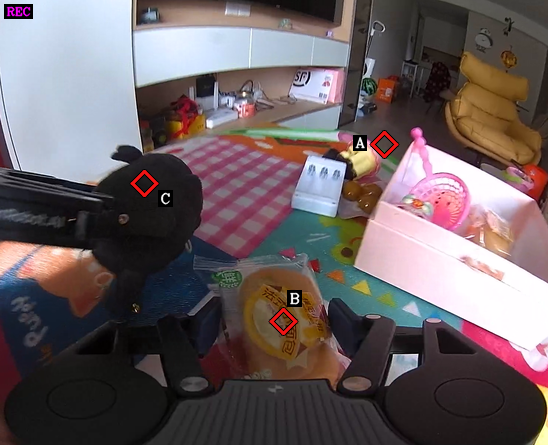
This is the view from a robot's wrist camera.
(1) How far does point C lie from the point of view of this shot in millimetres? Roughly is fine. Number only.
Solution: 143
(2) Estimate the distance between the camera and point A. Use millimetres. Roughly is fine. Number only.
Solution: 2073
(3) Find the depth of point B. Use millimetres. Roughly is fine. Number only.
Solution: 114
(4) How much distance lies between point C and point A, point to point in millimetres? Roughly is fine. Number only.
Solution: 2247
